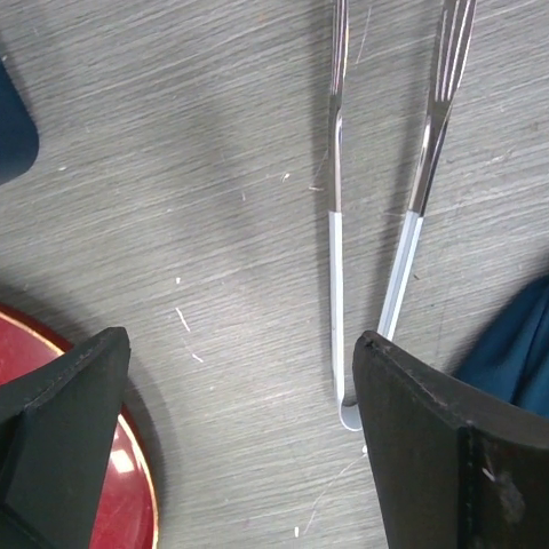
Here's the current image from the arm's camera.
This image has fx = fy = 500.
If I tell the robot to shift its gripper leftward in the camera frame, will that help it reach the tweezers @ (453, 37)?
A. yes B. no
B
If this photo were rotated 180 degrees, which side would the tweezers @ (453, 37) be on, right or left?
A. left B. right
A
